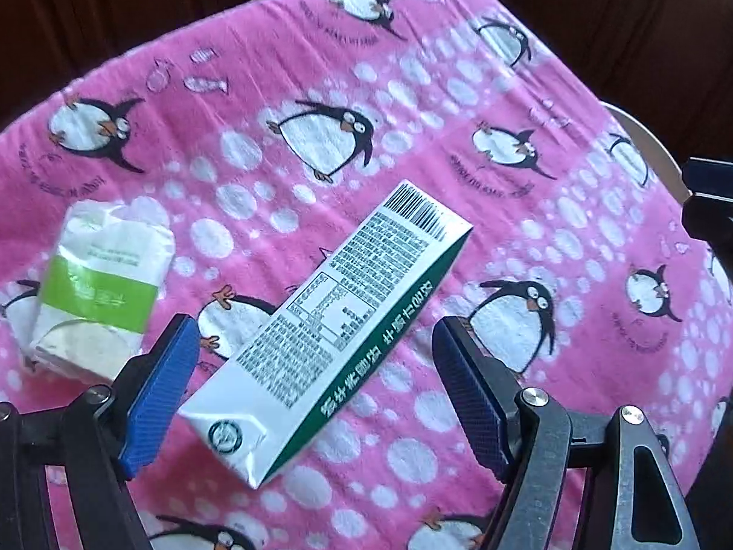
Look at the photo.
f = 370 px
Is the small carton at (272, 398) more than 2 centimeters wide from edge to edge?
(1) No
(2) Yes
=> 2
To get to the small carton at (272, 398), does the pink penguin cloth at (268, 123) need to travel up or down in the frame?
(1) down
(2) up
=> 1
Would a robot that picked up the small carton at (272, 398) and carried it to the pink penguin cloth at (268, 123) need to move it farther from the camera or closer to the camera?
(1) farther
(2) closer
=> 1
